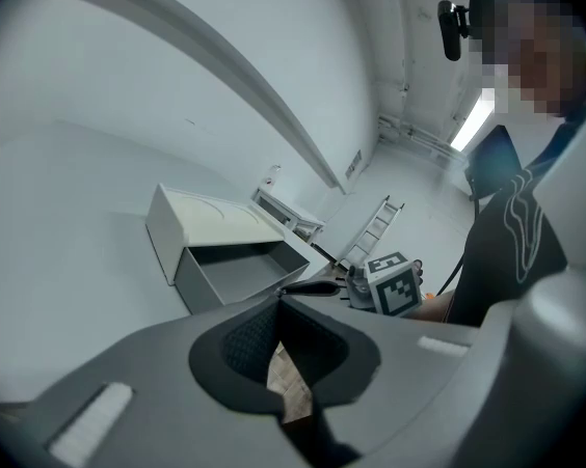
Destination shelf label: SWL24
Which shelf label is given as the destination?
The destination shelf label is SWL24.
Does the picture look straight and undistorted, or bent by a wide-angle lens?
Bent by a wide-angle lens
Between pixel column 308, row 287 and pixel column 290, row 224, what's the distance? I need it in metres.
I get 1.141 meters.
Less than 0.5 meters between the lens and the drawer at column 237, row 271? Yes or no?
yes
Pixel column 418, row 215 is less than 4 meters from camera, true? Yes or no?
yes
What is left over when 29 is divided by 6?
5
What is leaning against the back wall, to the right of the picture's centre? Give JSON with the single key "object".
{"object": "ladder"}
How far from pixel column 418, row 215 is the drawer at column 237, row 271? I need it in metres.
Just about 3.641 meters.
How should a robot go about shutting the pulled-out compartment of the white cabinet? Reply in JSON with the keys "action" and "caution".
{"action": "push the front panel straight in toward the cabinet", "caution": "push gently near the middle so it doesn't jam or shift the cabinet"}
